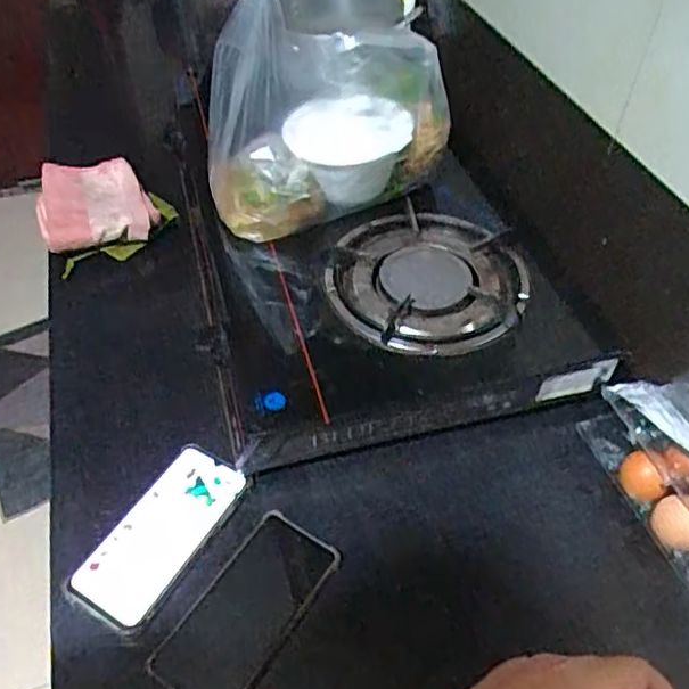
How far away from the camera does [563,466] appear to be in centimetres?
65.0

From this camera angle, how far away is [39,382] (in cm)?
175.8

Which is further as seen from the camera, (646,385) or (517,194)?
(517,194)

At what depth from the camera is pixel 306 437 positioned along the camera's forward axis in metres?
0.610

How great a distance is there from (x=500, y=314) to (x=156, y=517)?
371mm

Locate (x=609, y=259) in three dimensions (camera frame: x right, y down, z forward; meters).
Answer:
(0.278, -0.090, 0.707)

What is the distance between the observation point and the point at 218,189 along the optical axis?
73.5 centimetres

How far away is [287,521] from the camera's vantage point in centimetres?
59.4

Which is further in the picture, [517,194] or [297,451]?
[517,194]

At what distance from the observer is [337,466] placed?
637 millimetres

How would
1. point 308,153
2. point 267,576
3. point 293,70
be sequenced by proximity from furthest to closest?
point 308,153 → point 293,70 → point 267,576

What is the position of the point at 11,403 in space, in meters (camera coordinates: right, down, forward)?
(-0.867, 0.154, 1.733)

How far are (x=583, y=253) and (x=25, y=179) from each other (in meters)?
2.210

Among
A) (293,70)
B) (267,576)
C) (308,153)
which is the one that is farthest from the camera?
(308,153)

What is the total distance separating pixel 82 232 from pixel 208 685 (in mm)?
565

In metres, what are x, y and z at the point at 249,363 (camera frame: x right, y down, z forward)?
(-0.133, 0.027, 0.944)

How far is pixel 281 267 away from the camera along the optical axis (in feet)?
2.517

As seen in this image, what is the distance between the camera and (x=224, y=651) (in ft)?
1.735

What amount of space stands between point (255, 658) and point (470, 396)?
11.29 inches

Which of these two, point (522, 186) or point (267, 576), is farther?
point (522, 186)

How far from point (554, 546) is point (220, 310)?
1.582ft

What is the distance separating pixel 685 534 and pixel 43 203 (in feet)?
2.667

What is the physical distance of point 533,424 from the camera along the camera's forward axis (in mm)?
667
